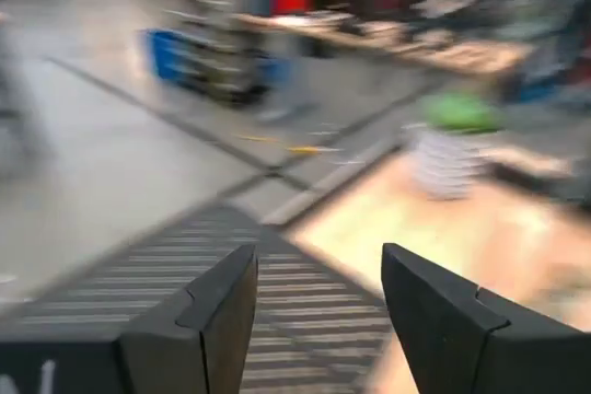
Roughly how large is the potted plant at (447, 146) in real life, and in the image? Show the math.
Real size ≈ 18.5 cm
Edges: (428, 192), (471, 94)
Size in pixels = √((471 − 428)² + (192 − 94)²) = 107 px
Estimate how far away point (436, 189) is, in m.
0.623
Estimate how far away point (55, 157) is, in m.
2.247
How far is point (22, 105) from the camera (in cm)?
218.4
